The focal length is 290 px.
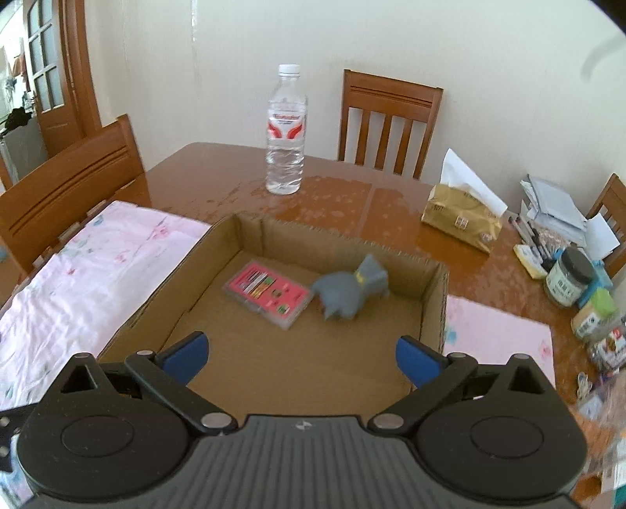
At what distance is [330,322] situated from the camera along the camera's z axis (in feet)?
0.979

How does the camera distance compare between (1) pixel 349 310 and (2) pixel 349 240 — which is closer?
(1) pixel 349 310

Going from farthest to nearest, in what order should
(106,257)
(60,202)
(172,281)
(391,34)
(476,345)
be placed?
(391,34) > (60,202) > (106,257) > (476,345) > (172,281)

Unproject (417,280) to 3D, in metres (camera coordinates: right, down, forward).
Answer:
(0.124, 0.013, 0.300)

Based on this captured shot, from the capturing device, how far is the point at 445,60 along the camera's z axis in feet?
2.570

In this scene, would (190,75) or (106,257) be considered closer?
(106,257)

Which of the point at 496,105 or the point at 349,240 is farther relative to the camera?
the point at 496,105

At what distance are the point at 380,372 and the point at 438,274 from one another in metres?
0.115

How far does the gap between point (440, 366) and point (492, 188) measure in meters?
1.302

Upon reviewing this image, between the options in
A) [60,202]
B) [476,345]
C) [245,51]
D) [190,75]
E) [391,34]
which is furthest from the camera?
[190,75]

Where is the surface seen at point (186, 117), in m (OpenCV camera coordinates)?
(-0.613, -0.798, 1.299)

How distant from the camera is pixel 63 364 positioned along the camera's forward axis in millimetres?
241

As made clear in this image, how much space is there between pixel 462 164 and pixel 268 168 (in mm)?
310

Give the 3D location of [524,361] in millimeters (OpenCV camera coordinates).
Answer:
(72, 30, 71)

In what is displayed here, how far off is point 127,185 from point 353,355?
590 mm

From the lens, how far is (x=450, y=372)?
7.6 cm

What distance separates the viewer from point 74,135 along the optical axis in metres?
1.393

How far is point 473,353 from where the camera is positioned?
0.926 feet

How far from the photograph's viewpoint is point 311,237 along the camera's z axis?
0.316 m

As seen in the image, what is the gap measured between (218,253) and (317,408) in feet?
0.651

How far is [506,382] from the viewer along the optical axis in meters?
0.063

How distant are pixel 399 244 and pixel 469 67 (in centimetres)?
93.7

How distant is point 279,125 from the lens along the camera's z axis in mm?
398
